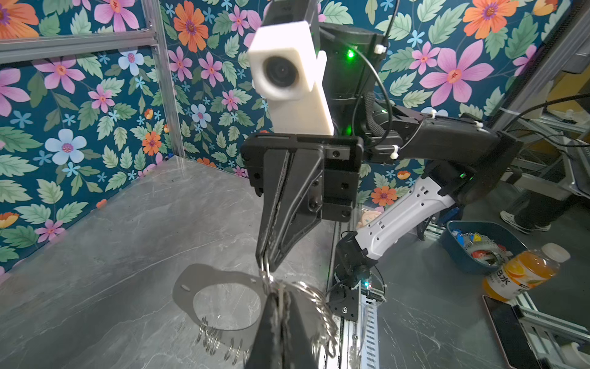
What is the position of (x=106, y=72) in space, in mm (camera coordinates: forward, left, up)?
(576, 494, 301)

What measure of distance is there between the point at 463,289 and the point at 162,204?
0.95 meters

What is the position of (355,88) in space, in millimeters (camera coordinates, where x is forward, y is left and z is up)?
(208, -73, 93)

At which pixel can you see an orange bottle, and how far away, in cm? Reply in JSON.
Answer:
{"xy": [520, 277], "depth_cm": 52.3}

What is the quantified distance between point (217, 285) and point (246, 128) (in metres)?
0.51

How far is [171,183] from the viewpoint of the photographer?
748 mm

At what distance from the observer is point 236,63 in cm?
65.6

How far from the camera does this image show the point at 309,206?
0.552 feet

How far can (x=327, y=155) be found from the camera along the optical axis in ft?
0.55

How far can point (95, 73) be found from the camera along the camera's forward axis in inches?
21.68

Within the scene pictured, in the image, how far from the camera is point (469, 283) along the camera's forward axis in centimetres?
61.2

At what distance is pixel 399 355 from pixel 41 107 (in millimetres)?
964

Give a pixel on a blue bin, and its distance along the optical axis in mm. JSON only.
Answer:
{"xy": [479, 246], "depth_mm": 674}

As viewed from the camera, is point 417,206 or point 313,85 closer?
point 313,85

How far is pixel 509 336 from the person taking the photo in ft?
1.68

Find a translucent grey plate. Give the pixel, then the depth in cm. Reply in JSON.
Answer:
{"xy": [188, 293], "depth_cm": 49.1}

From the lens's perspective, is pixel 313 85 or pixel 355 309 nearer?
pixel 313 85

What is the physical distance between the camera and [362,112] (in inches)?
8.99

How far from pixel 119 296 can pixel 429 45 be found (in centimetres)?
90.8
